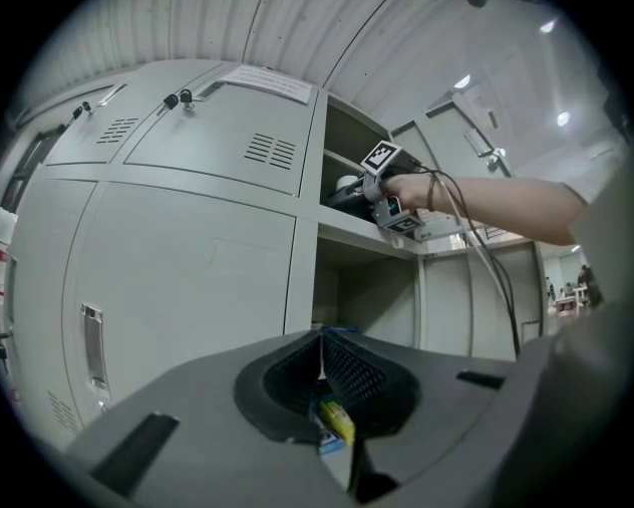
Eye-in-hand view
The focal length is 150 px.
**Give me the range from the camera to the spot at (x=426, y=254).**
~279 millimeters

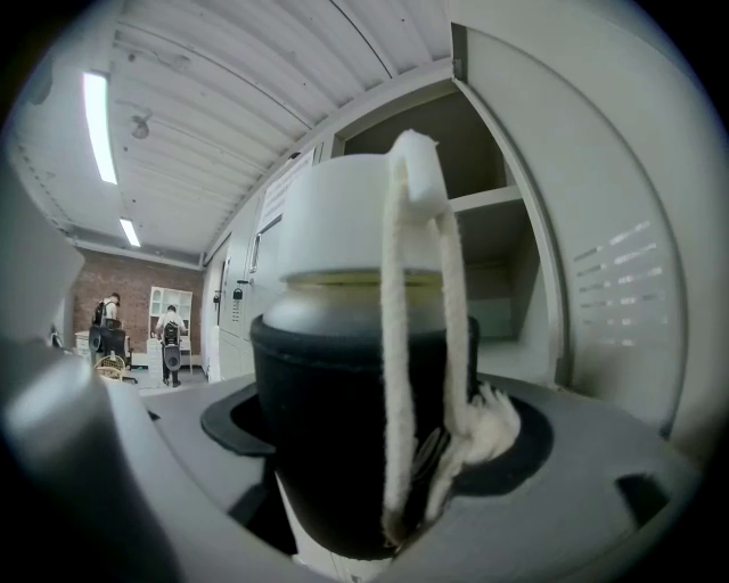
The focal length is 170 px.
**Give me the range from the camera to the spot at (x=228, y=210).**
~1920 millimeters

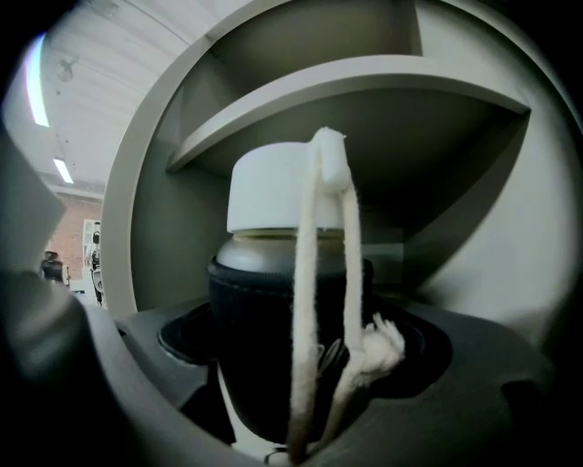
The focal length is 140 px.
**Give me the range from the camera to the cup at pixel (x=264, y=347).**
~65 millimeters

